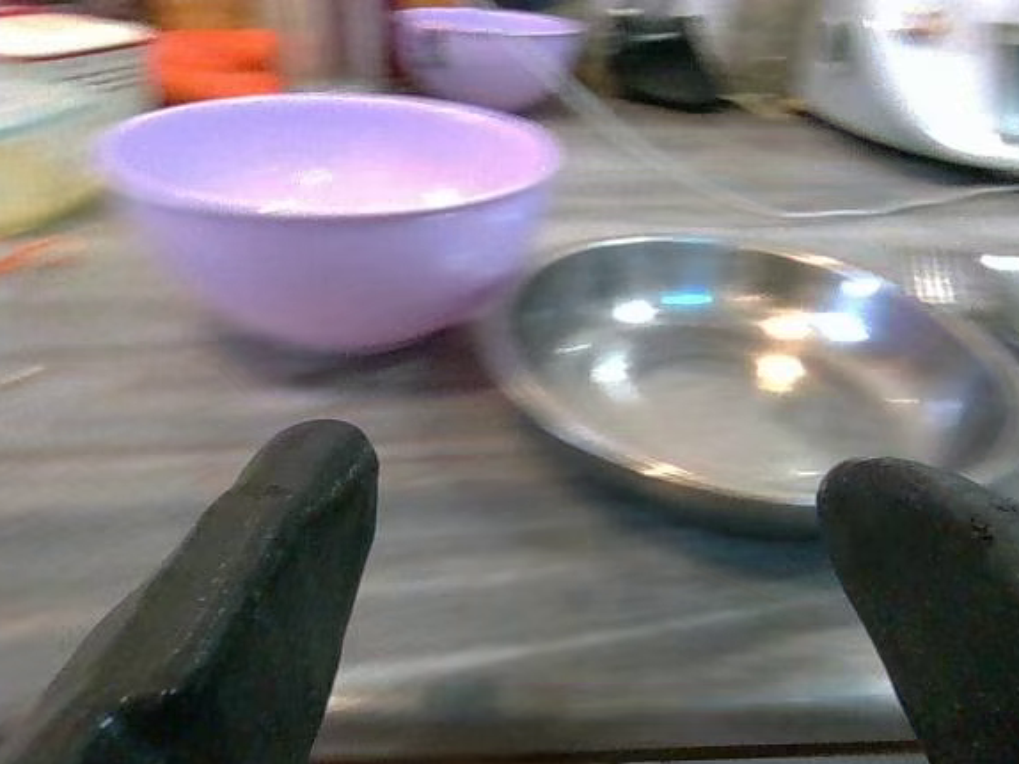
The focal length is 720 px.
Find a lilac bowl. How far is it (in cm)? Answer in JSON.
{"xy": [455, 57], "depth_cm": 52.0}
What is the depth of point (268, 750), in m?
0.07
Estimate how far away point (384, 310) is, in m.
0.21
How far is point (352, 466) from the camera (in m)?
0.09
